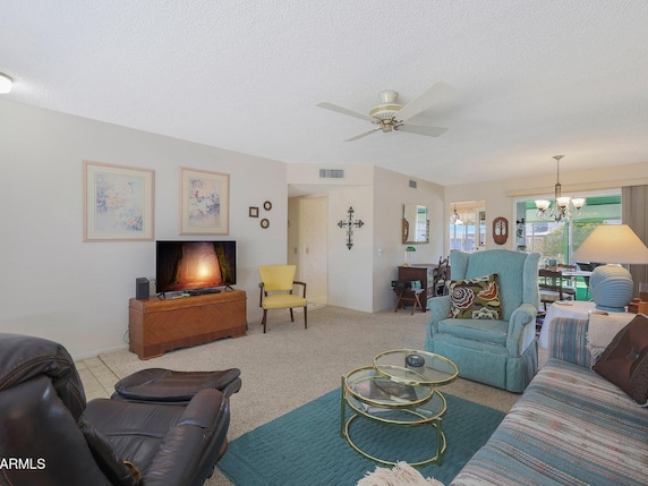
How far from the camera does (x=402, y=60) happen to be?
2254mm

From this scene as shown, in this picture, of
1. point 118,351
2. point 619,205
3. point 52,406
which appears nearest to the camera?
point 52,406

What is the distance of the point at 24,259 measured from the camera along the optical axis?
3.11 metres

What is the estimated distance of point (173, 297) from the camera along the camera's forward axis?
12.3 feet

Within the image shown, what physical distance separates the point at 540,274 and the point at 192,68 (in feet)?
16.1

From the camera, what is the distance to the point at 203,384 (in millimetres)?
1851

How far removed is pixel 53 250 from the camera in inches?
128

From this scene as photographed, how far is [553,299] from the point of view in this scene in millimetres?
4644

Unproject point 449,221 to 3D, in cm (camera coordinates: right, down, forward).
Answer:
(285, -49, 746)

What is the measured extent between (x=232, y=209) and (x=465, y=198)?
505 centimetres

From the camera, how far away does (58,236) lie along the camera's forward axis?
129 inches

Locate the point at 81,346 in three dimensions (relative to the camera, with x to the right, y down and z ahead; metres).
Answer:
(-2.52, 1.07, 3.44)

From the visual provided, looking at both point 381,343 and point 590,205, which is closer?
point 381,343

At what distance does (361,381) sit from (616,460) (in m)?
1.32

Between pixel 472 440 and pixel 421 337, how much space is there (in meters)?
2.16

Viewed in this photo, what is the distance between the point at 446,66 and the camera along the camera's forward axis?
7.62ft

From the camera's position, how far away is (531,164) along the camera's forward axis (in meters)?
5.29

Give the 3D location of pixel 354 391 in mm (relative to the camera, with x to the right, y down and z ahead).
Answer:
(185, 913, 2022)

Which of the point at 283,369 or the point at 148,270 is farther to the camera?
the point at 148,270

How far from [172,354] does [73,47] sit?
2844 mm

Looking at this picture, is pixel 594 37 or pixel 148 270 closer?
pixel 594 37

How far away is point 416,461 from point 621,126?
4.03 m

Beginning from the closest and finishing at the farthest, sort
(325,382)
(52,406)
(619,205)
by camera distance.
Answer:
(52,406), (325,382), (619,205)
